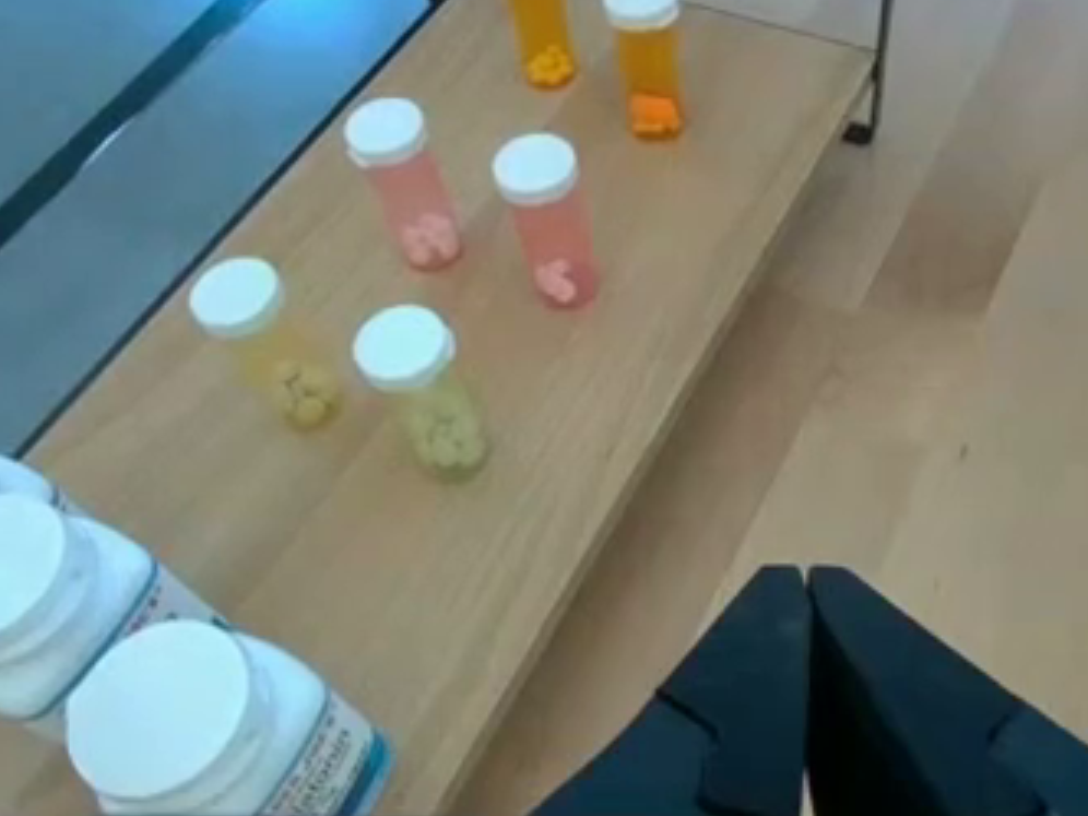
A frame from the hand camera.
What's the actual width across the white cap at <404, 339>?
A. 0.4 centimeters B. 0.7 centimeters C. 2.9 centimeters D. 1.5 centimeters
C

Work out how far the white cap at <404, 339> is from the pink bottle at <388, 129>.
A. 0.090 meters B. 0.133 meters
A

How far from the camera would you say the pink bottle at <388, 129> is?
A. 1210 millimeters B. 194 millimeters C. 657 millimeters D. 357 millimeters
D

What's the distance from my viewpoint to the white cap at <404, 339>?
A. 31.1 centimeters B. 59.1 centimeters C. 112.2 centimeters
A

